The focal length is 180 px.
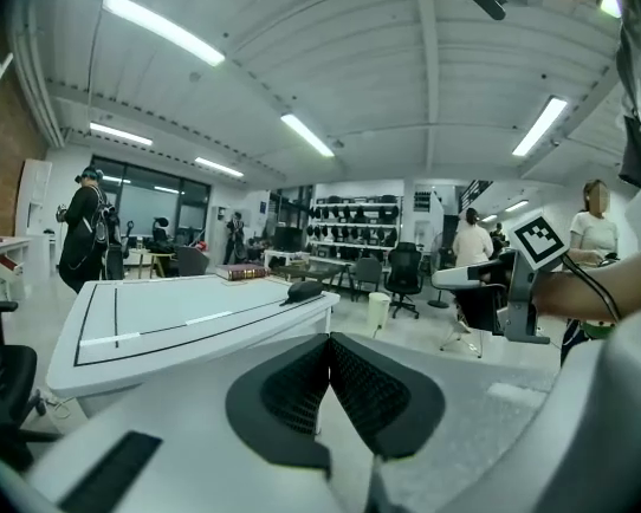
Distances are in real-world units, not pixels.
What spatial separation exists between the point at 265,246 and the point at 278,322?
5004 mm

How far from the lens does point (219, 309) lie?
0.476m

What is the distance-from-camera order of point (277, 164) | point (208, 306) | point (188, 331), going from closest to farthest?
point (188, 331)
point (208, 306)
point (277, 164)

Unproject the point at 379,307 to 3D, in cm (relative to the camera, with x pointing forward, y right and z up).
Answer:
(204.0, 69.2, -62.4)

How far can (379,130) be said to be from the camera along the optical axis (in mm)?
2230

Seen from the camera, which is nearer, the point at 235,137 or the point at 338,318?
the point at 338,318

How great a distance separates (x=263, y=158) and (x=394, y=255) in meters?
3.672

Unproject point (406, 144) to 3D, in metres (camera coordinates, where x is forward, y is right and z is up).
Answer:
(2.635, 1.528, 1.995)

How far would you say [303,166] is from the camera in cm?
412.8

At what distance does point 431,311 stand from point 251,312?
120.38 inches

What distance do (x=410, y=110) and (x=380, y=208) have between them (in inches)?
69.78

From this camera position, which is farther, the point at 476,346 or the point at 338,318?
the point at 338,318

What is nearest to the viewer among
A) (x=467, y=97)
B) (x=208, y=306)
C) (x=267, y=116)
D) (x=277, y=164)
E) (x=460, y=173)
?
(x=208, y=306)

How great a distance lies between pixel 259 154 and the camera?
3621 millimetres

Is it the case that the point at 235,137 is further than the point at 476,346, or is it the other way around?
the point at 235,137

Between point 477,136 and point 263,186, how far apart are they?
17.332 ft

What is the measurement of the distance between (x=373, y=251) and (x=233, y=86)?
3.482 m

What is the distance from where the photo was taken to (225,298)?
1.842 feet

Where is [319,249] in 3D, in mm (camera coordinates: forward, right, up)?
(4095, -15, 148)

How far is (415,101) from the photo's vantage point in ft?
5.201

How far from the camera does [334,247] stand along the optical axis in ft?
12.622

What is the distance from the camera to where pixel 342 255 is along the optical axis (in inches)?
147.80

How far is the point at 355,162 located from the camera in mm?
3681
